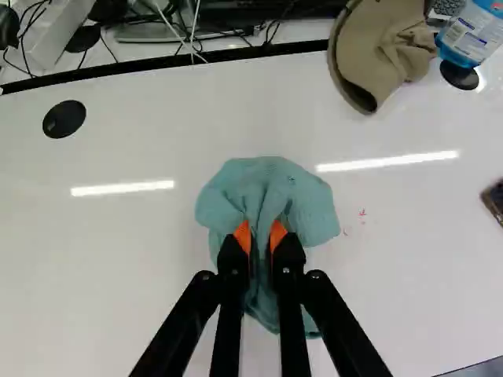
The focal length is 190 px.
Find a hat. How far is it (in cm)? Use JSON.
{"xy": [385, 43], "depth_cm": 36.6}
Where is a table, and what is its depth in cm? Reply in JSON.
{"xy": [103, 275], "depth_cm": 28.0}
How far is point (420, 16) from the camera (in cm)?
38.5
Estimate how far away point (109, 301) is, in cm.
27.0
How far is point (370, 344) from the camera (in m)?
0.086
